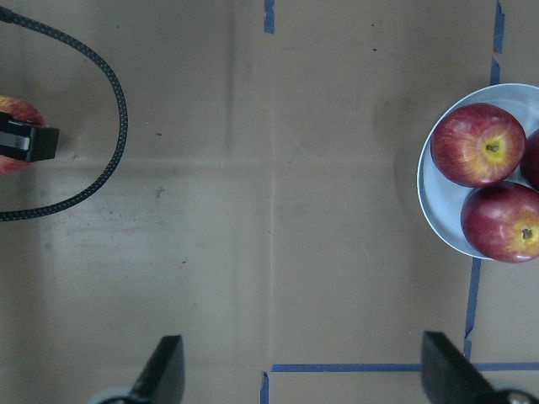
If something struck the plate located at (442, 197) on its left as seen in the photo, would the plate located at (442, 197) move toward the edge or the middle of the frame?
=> the edge
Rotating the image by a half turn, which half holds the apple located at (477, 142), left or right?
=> left
